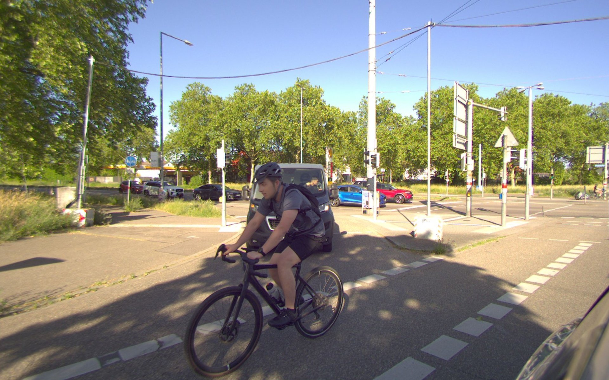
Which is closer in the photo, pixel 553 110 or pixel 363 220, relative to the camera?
pixel 363 220

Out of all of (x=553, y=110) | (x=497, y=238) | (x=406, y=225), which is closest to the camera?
(x=497, y=238)

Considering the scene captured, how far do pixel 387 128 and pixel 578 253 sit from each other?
42349mm

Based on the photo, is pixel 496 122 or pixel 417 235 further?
pixel 496 122

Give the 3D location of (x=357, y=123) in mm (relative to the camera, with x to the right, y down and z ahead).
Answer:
(9102, -9745, 50402)

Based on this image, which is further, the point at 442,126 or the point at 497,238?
the point at 442,126

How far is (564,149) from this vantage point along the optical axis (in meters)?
62.1

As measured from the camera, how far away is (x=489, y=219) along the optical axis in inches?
534

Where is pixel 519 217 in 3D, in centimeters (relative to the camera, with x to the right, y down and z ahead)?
(1001, 138, 1438)

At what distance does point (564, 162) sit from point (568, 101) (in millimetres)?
15576

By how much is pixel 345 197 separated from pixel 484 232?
12.2 meters

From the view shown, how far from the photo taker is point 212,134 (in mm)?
50085

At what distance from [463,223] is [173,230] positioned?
10.9m

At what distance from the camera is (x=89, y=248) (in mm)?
7457

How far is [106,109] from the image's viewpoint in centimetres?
1870

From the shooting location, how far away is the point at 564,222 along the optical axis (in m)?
12.7

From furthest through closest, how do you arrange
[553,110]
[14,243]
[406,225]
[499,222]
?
[553,110]
[499,222]
[406,225]
[14,243]

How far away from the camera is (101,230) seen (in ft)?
33.8

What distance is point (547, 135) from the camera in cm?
5233

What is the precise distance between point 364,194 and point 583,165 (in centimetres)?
7563

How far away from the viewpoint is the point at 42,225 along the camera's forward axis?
9.47 m

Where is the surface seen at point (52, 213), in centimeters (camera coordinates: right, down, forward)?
(-863, 90, 1097)

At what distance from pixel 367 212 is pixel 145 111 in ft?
50.8
